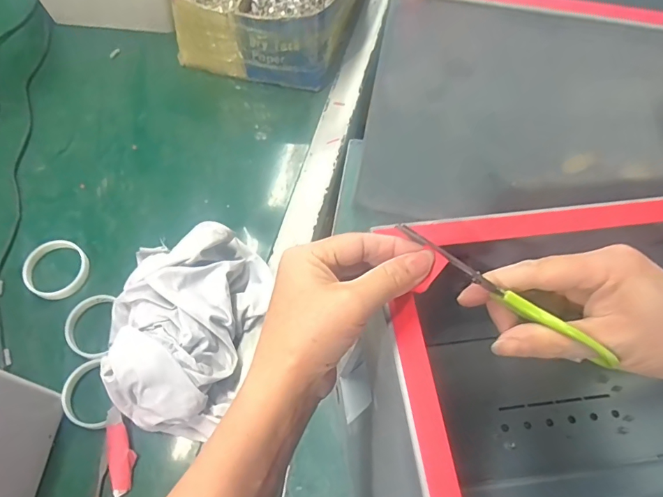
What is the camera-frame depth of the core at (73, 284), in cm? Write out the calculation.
Edge pixels: (21, 270), (89, 270)
Actual size across the view ≈ 9.4 cm
Apparent size = 89 - 21 = 68 px
Focal length ≈ 440 px
Depth = focal length * actual size / apparent size = 440 * 9.4 / 68 = 60.8 cm
